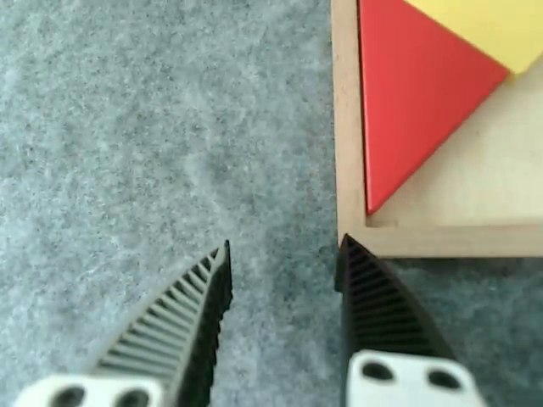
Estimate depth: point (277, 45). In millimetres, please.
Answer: 162 millimetres
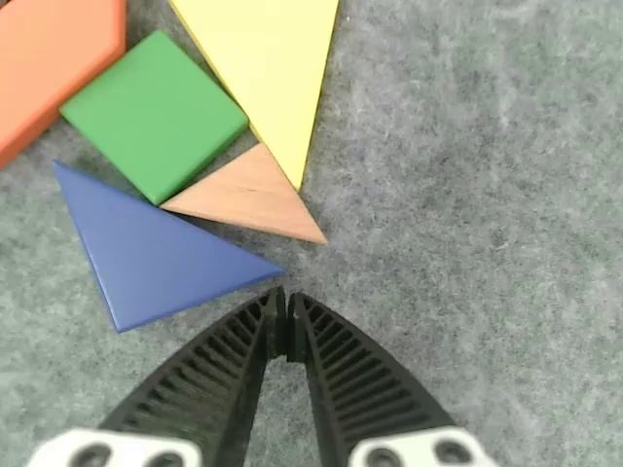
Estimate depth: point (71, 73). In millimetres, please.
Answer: 115 millimetres
